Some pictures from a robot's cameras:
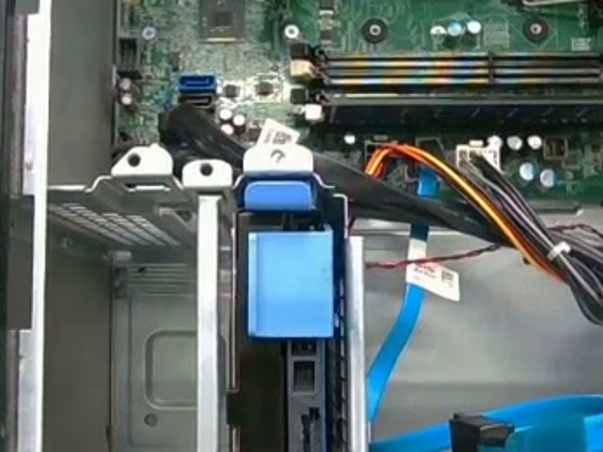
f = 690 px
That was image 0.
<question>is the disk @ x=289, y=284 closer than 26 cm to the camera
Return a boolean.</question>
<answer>True</answer>
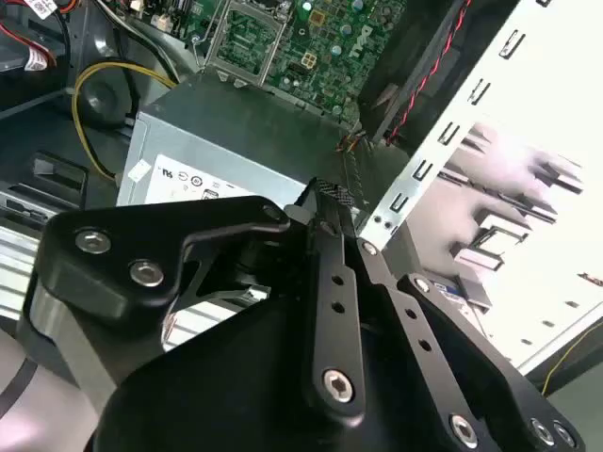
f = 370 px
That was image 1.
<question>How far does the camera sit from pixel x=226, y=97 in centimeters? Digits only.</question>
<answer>27.1</answer>
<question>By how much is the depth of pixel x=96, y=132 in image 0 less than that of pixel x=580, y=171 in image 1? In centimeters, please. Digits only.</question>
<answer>8.7</answer>
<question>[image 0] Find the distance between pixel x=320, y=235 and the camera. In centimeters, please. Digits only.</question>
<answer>17.3</answer>
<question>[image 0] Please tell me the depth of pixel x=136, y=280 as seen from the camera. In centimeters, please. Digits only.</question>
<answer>32.3</answer>
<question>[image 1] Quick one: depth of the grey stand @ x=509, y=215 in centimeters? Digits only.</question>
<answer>38.9</answer>
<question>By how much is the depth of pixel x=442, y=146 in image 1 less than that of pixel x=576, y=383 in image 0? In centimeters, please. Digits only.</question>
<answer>14.0</answer>
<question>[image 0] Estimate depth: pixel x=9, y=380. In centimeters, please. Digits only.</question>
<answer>15.4</answer>
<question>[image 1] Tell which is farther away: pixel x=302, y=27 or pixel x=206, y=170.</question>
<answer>pixel x=302, y=27</answer>
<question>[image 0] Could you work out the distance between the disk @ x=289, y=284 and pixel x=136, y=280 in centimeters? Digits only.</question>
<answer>17.0</answer>
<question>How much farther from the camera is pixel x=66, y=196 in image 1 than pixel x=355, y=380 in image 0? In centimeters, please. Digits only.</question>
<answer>5.0</answer>
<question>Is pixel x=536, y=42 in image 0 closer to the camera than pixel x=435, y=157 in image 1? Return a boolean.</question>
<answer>False</answer>
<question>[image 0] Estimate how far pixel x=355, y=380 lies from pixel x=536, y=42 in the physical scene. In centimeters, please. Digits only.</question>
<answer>21.6</answer>
